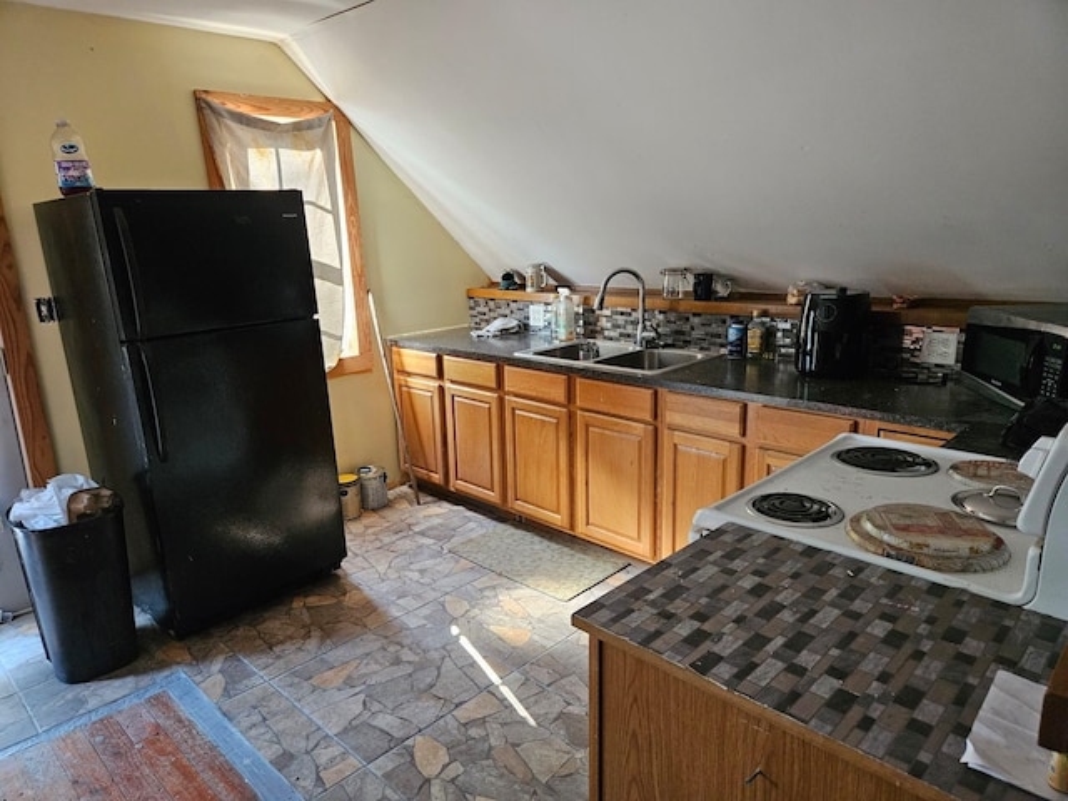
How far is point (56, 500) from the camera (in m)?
2.400
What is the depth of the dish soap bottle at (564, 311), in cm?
365.0
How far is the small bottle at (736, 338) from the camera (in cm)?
303.9
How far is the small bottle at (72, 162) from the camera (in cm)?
242.8
